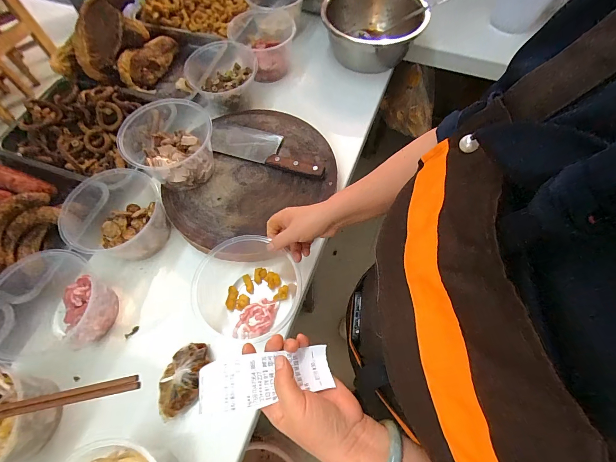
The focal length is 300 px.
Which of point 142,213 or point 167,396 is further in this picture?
point 142,213

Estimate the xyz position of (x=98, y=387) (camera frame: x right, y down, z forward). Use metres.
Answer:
(-0.276, 0.205, 0.390)

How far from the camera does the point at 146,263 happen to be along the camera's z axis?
58.9cm

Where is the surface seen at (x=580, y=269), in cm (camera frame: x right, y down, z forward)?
(15.0, 2.1, 16.3)

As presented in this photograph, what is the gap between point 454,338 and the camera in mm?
197

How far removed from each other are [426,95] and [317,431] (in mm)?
1146

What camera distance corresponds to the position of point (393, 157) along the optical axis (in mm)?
443

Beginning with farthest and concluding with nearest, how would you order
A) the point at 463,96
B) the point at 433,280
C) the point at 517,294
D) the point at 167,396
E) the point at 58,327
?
the point at 463,96 > the point at 58,327 > the point at 167,396 > the point at 433,280 > the point at 517,294

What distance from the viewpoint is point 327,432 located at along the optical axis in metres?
0.273

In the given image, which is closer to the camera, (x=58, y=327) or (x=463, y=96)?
(x=58, y=327)

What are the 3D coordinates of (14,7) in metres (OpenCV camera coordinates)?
(-1.561, -1.187, 1.576)

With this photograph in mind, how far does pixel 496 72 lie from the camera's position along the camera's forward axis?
920mm

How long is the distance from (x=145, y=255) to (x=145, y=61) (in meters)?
0.553

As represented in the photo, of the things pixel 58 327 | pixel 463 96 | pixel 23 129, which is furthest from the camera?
pixel 463 96

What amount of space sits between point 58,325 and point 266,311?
0.381 metres

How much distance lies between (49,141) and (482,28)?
1.491 metres

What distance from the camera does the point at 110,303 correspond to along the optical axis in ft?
1.739

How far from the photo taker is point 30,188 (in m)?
0.609

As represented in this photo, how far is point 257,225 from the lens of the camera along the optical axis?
1.936ft

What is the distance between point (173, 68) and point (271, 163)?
1.545 ft

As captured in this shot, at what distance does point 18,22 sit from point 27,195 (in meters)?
1.766

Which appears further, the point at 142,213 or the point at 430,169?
the point at 142,213

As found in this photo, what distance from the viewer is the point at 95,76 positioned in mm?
747
